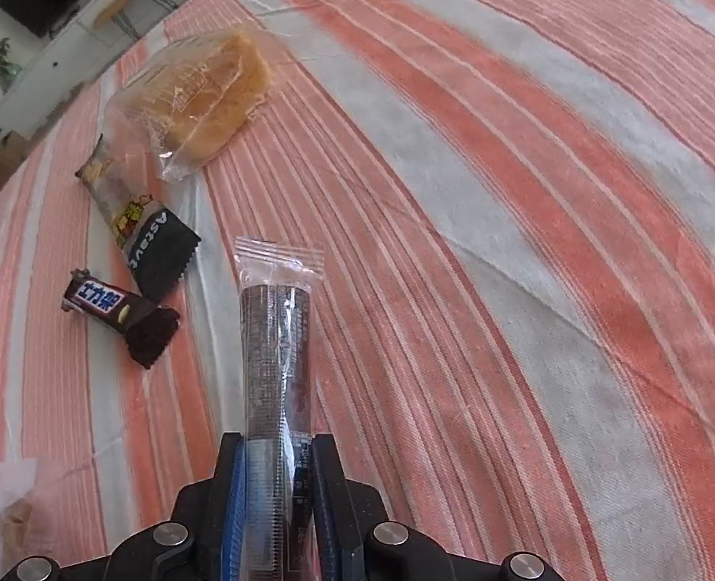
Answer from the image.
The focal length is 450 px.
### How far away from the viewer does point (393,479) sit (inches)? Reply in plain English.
4.7 inches or so.

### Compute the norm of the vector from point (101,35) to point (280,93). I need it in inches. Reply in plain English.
It's about 105.5 inches.

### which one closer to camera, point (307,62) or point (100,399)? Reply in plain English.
I'd say point (100,399).

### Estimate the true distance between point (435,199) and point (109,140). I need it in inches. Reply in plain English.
Somewhere around 9.8 inches.

